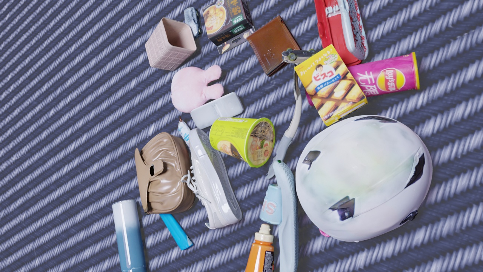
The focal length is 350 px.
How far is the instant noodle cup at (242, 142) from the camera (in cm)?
78.9
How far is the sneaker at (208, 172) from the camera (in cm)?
81.7
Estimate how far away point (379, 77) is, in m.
0.66
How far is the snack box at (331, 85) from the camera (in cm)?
66.8
